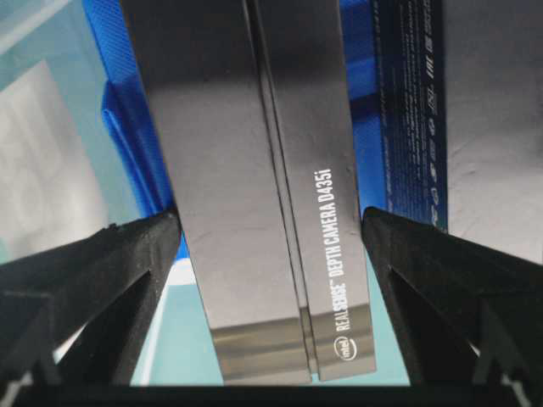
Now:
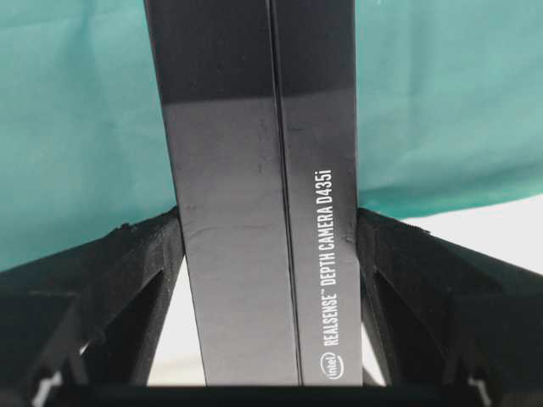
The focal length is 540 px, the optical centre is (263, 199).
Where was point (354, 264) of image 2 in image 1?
moved
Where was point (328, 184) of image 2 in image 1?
moved
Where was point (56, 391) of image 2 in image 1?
on the gripper
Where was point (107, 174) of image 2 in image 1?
out of view
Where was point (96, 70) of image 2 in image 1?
out of view
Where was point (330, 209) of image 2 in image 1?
moved
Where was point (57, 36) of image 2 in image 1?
out of view
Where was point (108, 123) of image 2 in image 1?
out of view
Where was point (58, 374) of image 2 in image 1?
on the gripper
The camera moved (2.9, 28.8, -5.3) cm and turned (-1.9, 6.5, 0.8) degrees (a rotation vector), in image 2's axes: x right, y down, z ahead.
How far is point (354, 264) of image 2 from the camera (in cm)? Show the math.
Same point in image 1: it moved, so can't triangulate
Depth ≈ 15.9 cm
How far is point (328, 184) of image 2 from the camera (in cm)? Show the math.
Same point in image 1: it moved, so can't triangulate
Depth ≈ 14.9 cm
